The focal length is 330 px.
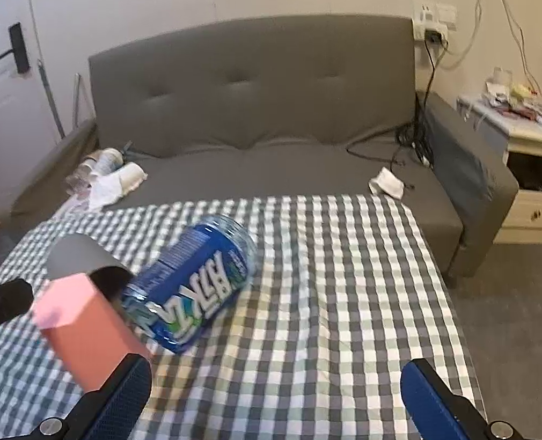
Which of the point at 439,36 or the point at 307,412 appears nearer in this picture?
the point at 307,412

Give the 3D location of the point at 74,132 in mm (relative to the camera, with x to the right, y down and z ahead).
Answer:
(-748, -360, 1085)

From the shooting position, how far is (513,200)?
1.964 feet

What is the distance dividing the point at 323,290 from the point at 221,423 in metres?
0.146

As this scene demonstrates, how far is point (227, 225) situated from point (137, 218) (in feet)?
0.673

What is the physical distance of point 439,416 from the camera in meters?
0.068

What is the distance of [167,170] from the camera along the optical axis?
40.58 inches

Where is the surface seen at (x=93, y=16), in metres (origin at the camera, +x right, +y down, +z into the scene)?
(-0.688, -0.830, 0.983)

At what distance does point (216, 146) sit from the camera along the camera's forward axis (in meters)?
1.125

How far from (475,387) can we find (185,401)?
8.62 inches

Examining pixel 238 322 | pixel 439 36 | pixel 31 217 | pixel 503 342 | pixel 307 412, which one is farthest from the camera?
pixel 439 36

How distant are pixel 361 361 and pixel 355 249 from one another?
132mm

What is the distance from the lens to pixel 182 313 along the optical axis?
223mm

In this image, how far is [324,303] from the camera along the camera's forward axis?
27.5 cm

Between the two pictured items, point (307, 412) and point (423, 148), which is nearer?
point (307, 412)

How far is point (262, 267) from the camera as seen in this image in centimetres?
32.2

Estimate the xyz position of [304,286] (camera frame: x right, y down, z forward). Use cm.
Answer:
(2.9, 5.9, 28.6)

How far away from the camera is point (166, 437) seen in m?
0.185

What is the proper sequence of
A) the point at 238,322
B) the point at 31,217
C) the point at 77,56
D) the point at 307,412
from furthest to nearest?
the point at 77,56, the point at 31,217, the point at 238,322, the point at 307,412

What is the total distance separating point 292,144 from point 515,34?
3.373 ft

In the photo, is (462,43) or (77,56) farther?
(77,56)

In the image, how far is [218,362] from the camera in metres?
0.231

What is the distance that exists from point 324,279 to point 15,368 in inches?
12.91
